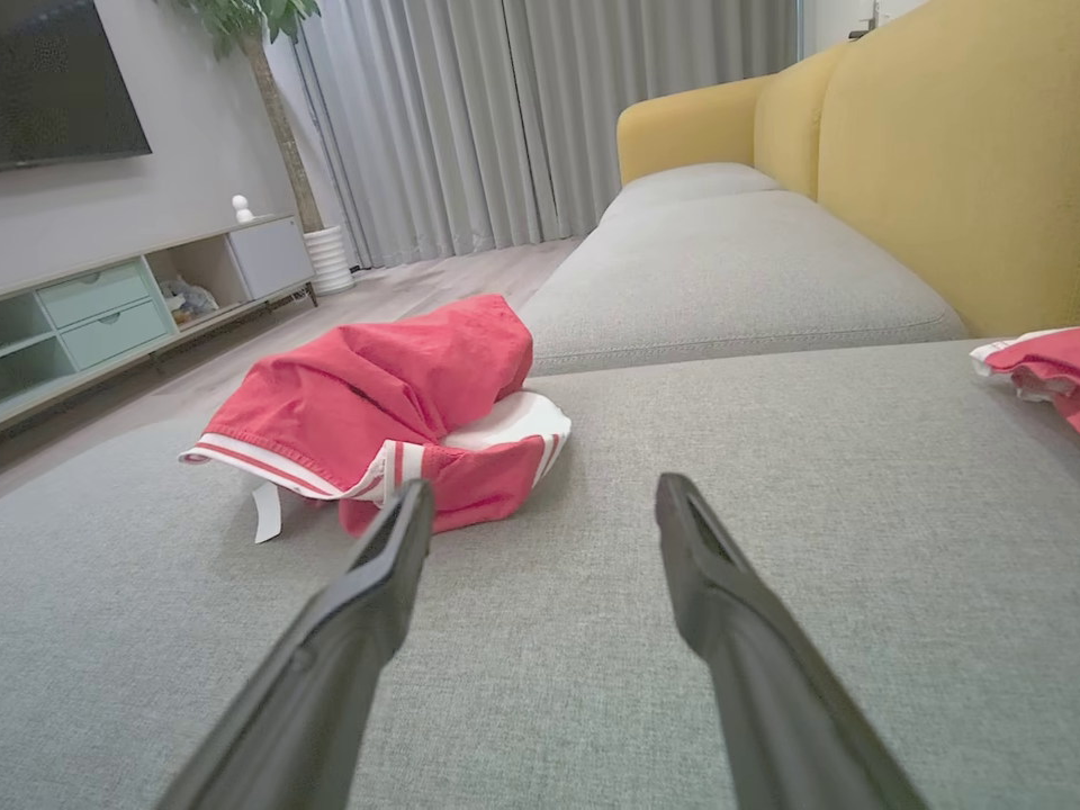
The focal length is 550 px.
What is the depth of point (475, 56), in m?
3.359
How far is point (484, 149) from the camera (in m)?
3.600
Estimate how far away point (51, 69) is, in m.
2.038
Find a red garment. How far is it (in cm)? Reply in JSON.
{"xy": [359, 412], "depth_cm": 29.9}
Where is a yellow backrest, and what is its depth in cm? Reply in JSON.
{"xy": [1038, 144], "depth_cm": 50.7}
